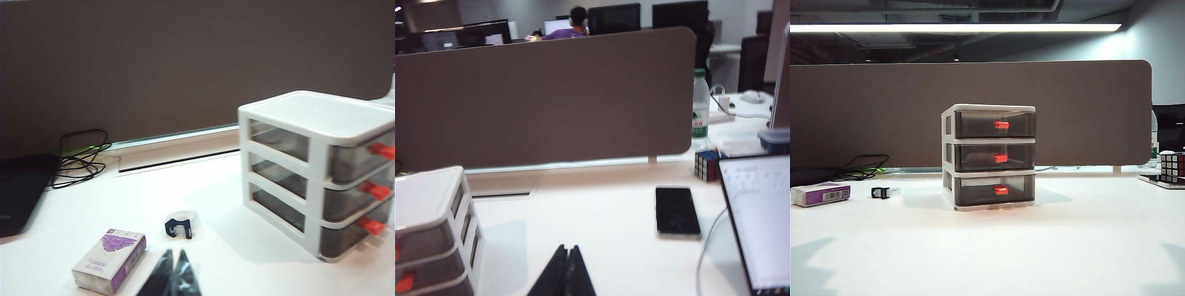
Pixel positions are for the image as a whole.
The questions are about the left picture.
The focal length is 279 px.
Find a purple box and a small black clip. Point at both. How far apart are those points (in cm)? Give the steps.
Purple box: at (109, 261), depth ≈ 31.9 cm
Small black clip: at (178, 227), depth ≈ 38.5 cm
Offset across the image ≈ 7.5 cm
Depth offset = 38.5 − 31.9 = 6.6 cm
Straight-line distance = √(offset across the image² + depth offset²) = √(7.5² + 6.6²) = 10.0 cm
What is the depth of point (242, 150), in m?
0.40
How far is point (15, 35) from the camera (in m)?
0.54
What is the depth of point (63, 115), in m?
0.62
